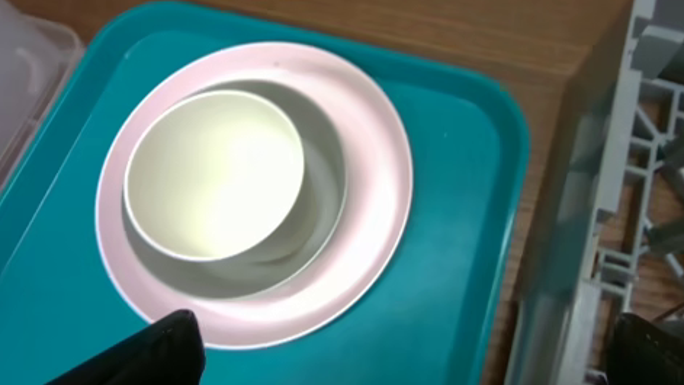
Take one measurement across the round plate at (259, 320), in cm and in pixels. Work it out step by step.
Real span ≈ 18.3 cm
Edges: (116, 136), (392, 249)
Span in the image = √((392 − 116)² + (249 − 136)²) = 298 px
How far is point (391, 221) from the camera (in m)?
0.272
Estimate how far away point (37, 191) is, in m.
0.298
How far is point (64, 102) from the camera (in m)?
0.307
